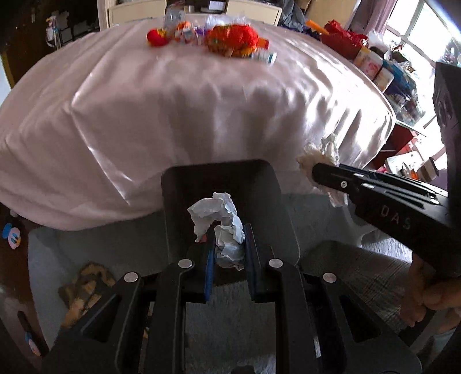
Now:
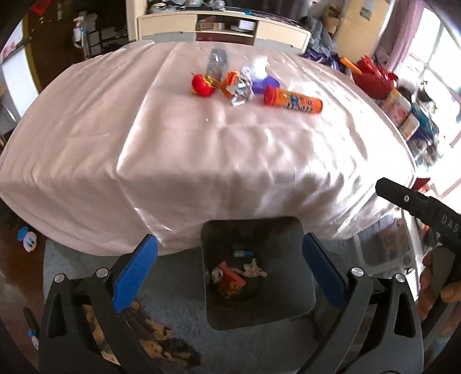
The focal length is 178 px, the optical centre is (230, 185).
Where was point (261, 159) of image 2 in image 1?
[205, 76]
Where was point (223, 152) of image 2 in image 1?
[167, 75]
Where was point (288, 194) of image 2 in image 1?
[244, 119]
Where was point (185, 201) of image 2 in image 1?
[135, 132]
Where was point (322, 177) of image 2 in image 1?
[277, 94]
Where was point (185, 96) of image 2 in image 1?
[142, 49]
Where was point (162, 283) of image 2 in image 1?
[138, 256]
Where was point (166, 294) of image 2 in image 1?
[143, 268]
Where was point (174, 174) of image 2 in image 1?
[120, 97]
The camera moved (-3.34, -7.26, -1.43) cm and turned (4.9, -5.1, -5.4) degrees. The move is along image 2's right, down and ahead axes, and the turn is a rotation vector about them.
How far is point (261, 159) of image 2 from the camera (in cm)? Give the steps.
Match in image 1: (205, 76)
Lens distortion: too large to triangulate
Depth by eye ≈ 18.1 cm
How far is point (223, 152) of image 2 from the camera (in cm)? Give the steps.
Match in image 1: (167, 75)
Lens distortion: too large to triangulate
Depth by eye ≈ 17.8 cm
